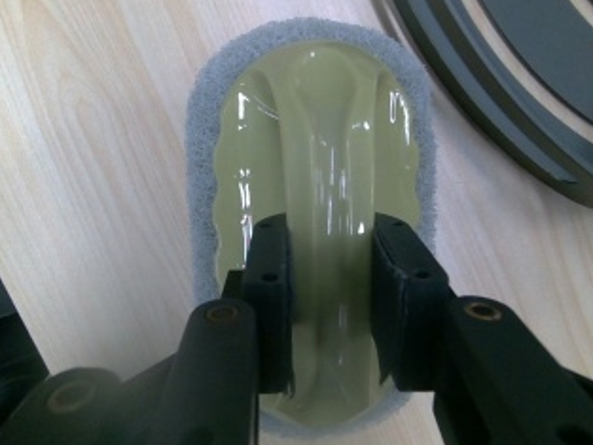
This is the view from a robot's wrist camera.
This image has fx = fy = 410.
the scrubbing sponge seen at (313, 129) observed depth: 4 in
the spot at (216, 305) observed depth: 3 in
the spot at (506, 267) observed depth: 8 in
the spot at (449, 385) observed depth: 3 in
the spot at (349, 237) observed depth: 4 in
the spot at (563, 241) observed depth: 8 in
